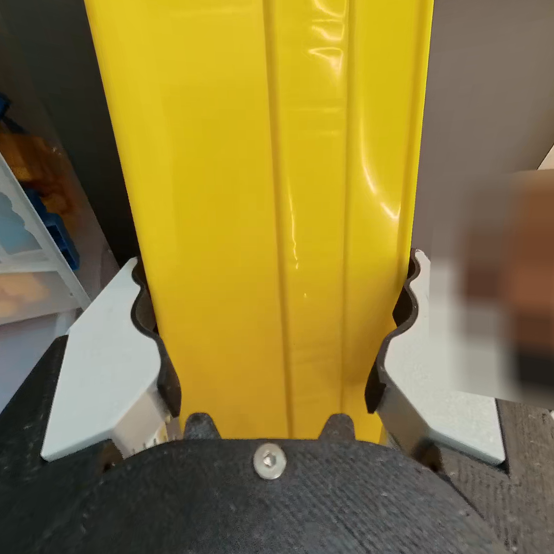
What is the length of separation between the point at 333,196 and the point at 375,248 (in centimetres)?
2.8

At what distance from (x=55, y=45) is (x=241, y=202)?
20.0 centimetres

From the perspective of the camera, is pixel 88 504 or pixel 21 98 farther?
pixel 21 98

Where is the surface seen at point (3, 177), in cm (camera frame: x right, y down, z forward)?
(-23.2, -8.5, 22.7)

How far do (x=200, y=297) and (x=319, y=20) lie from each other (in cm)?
9.5

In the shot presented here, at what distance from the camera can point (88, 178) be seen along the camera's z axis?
0.765ft

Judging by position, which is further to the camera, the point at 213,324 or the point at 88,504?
the point at 213,324

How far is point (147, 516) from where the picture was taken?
0.04m

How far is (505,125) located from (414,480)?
63.4 cm

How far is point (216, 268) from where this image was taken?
0.10 meters

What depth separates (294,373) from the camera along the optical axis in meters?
0.13

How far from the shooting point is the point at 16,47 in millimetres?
170

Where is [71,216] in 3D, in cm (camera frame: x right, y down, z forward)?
(-33.9, -10.0, 44.4)

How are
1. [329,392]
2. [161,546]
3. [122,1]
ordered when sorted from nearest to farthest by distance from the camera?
1. [161,546]
2. [122,1]
3. [329,392]

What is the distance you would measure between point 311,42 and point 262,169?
0.124 ft

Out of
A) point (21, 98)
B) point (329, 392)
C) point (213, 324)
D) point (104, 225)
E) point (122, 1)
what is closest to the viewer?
point (122, 1)

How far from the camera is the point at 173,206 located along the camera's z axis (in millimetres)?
91

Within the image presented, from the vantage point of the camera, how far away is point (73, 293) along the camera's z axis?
31.6cm

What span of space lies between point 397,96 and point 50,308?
0.41 metres

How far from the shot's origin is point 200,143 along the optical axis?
8.5cm

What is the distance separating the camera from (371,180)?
0.10 meters

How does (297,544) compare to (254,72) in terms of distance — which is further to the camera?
(254,72)

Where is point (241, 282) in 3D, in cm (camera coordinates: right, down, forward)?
(-1.4, 0.2, 10.4)
